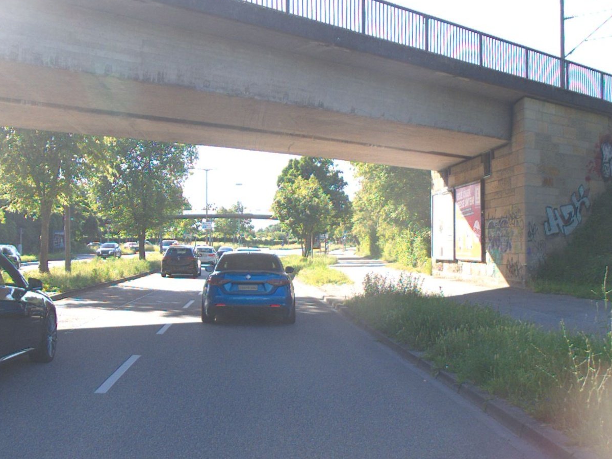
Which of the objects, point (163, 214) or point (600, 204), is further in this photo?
point (163, 214)

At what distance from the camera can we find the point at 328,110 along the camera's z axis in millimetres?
20067

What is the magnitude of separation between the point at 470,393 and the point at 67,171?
27705 millimetres

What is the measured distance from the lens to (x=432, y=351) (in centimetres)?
1123

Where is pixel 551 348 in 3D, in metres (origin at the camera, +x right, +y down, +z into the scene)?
(2.52, 1.17, 8.60)

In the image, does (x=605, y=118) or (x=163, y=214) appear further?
(x=163, y=214)

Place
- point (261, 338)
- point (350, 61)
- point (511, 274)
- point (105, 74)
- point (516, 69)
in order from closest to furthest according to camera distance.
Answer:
point (261, 338)
point (105, 74)
point (350, 61)
point (516, 69)
point (511, 274)

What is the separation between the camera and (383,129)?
77.5ft

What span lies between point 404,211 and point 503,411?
3804cm

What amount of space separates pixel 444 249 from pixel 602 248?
365 inches

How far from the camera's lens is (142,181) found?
51.7 m

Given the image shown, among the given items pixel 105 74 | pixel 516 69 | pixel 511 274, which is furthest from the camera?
pixel 511 274

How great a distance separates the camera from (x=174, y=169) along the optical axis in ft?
171

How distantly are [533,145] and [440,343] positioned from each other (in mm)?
15831

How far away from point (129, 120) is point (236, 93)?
14.3ft

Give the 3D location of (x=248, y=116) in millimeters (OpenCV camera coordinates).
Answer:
(-1447, -2717, 20715)

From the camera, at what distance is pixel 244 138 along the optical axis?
24964 mm

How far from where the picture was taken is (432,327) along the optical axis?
11.9 meters

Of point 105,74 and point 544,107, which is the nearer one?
point 105,74

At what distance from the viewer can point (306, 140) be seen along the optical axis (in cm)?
2567

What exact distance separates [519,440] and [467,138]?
19674mm

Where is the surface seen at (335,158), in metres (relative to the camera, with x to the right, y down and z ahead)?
(1.12, -2.53, 30.99)

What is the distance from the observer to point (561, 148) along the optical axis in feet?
86.7
